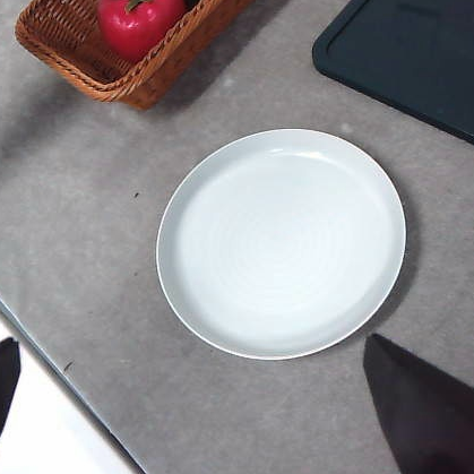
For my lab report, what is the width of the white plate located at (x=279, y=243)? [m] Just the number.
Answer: 0.185
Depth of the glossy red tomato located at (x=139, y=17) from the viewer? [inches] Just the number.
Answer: 18.1
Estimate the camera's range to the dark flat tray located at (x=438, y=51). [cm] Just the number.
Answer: 41.0
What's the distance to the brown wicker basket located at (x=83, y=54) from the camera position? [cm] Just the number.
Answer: 55.8
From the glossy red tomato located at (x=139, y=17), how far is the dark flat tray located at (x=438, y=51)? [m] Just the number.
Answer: 0.253
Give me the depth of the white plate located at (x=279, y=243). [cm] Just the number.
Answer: 39.1
